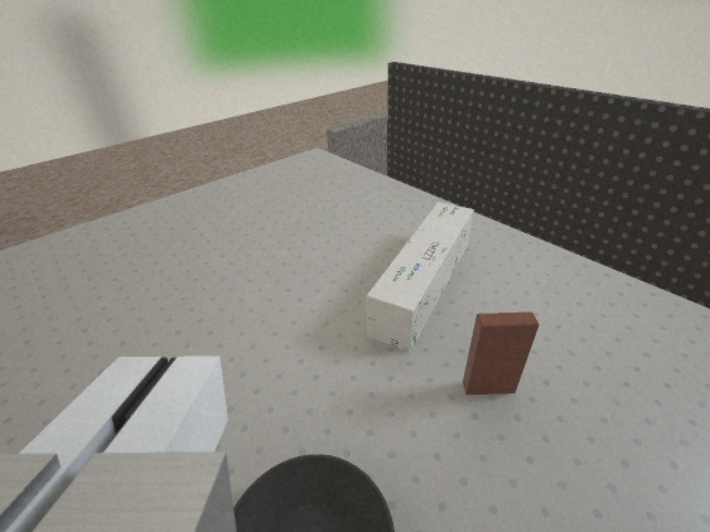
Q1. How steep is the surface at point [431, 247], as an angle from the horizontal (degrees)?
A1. 0

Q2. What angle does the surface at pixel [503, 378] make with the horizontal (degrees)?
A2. 90

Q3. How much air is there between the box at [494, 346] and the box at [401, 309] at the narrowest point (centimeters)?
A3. 5.1

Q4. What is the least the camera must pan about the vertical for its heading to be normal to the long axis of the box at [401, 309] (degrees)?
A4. 61

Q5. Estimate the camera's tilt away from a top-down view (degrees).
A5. 53

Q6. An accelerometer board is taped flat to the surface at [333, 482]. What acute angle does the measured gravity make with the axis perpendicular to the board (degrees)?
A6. 52

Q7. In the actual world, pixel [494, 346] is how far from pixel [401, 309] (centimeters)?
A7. 7.9

